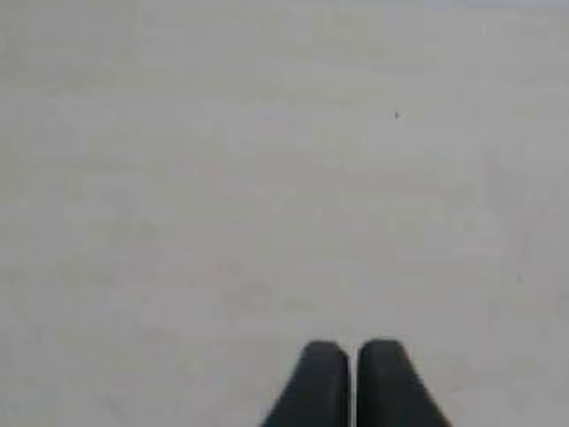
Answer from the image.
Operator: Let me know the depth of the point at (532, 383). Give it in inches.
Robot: 13.5 inches or so.
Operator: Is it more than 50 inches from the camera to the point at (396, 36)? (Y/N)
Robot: N
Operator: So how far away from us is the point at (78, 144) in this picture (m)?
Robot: It's 0.471 metres away.
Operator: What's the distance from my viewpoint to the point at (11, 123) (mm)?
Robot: It's 484 millimetres away.
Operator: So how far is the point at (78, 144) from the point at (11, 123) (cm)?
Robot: 4.2 centimetres
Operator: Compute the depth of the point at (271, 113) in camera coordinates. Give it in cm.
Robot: Depth: 50.6 centimetres.
